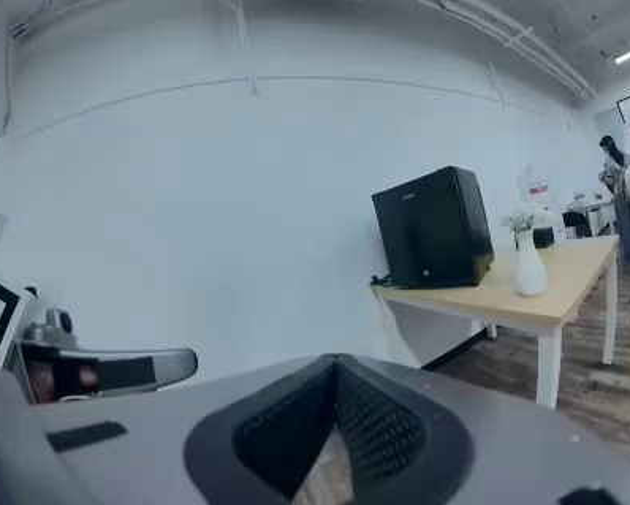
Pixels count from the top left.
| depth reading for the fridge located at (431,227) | 37 inches. |
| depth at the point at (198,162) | 47 inches. |
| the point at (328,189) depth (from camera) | 54 inches. |
